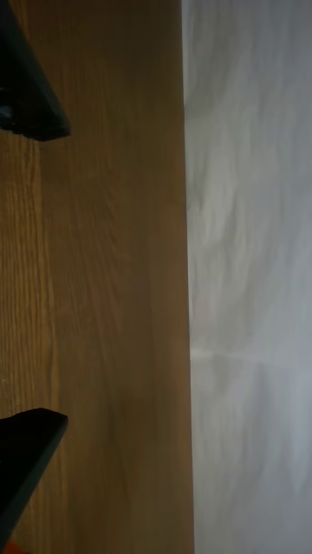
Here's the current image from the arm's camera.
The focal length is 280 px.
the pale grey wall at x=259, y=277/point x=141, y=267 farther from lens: the pale grey wall at x=259, y=277
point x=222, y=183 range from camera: 60.4 cm
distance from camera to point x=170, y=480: 58.9 cm
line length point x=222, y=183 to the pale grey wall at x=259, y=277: 21.6 cm
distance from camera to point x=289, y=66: 52.4 cm
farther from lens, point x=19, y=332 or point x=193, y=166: point x=193, y=166
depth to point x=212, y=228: 62.2 cm
